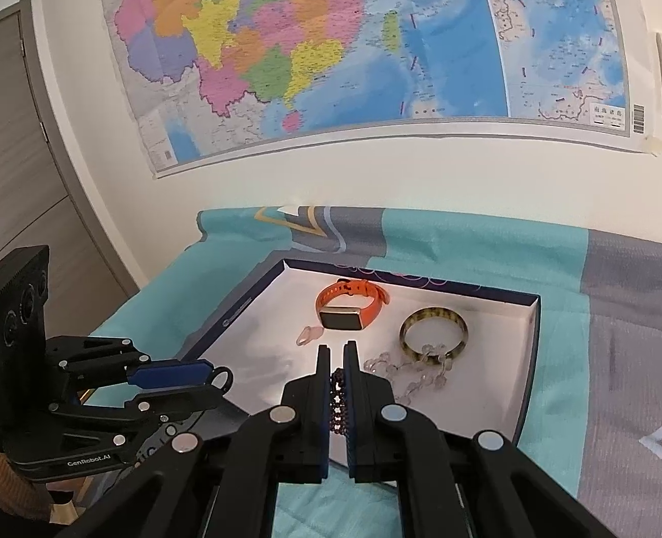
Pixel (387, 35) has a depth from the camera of 10.1 inches.
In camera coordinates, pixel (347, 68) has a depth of 12.1 inches.
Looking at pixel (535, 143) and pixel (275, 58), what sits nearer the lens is pixel (535, 143).
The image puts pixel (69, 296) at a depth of 41.0 inches.
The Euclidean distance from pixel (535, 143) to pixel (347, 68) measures 8.7 inches.
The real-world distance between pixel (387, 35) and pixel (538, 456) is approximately 15.7 inches.
